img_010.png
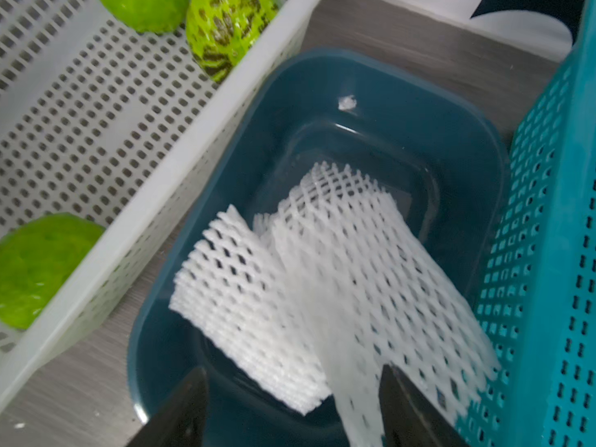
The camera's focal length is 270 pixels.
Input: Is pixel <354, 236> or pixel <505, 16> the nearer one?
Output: pixel <354, 236>
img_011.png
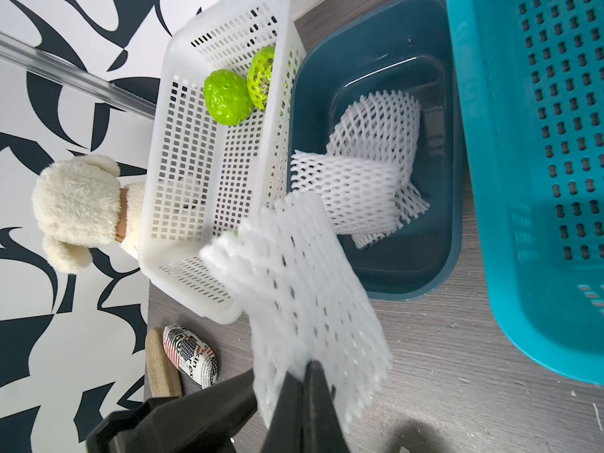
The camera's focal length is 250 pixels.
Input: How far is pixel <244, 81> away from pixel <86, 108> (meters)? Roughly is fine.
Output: 0.45 metres
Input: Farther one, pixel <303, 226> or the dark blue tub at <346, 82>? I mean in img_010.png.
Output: the dark blue tub at <346, 82>
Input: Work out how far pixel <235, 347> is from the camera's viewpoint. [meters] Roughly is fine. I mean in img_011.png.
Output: 0.42 metres
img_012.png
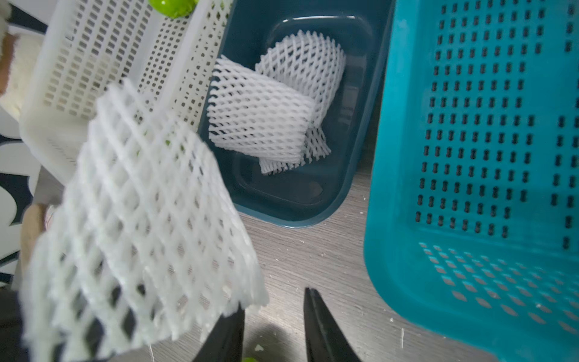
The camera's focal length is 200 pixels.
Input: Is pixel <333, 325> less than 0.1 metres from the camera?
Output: yes
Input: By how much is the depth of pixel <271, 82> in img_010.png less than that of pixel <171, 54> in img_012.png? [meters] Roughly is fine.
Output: 0.16 metres
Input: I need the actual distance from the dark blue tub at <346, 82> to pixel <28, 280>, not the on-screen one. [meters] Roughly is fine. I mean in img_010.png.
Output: 0.23 metres
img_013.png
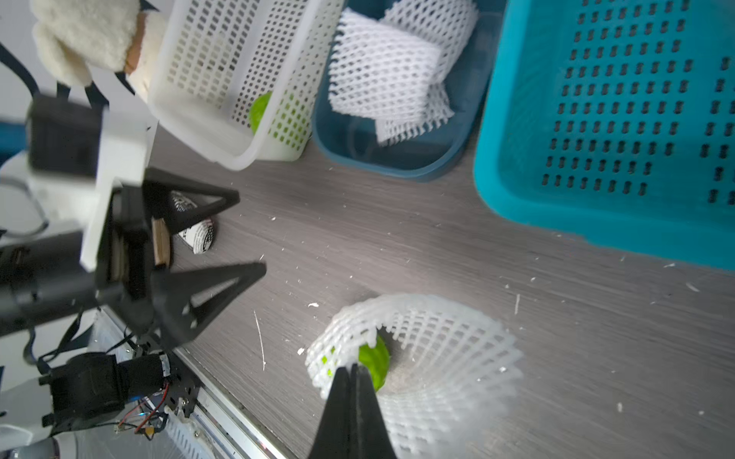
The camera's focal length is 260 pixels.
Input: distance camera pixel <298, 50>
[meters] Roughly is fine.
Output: 0.24 metres
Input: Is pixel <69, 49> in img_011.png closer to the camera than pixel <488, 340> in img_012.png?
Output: no
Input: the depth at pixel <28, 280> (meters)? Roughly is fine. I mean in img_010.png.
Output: 0.16 metres
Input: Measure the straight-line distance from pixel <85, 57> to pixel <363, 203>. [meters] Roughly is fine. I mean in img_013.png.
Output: 0.41 metres
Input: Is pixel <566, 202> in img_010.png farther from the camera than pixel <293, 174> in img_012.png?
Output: no
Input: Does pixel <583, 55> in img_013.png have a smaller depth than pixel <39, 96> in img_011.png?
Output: yes
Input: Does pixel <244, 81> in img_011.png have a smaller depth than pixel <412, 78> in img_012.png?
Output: no
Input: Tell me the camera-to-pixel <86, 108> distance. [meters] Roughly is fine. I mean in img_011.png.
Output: 0.58 metres
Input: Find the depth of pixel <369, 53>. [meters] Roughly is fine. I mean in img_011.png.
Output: 0.27 metres
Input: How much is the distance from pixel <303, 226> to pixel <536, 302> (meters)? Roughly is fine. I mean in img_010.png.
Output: 0.11 metres
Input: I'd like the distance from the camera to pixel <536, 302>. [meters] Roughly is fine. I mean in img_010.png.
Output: 0.11 metres
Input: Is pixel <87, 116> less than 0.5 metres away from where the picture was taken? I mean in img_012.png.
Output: yes
